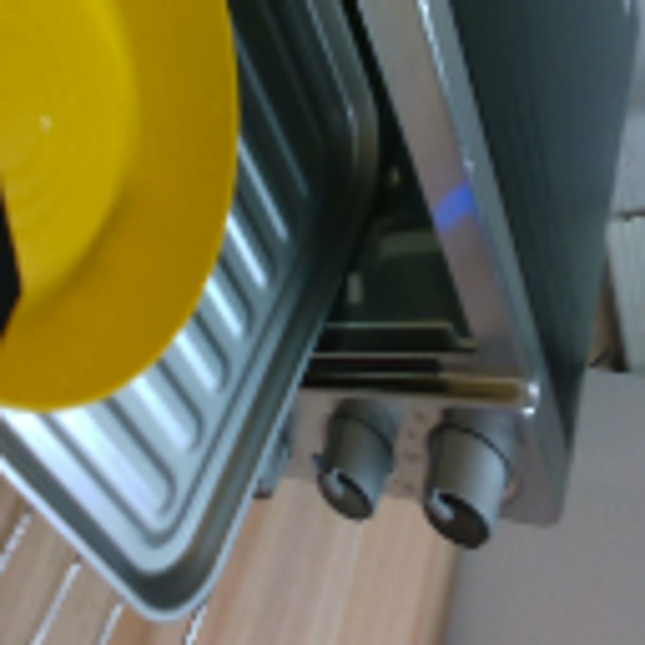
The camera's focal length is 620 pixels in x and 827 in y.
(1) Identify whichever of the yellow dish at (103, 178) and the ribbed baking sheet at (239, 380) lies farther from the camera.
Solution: The ribbed baking sheet.
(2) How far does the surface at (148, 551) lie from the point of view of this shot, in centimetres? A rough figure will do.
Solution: 23 centimetres.
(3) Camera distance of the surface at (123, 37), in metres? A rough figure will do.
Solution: 0.22 metres.
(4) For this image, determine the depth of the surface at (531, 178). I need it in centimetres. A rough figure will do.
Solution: 25 centimetres.
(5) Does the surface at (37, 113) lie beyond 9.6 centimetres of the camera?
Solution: Yes.
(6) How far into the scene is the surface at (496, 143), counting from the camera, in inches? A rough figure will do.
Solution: 9 inches.
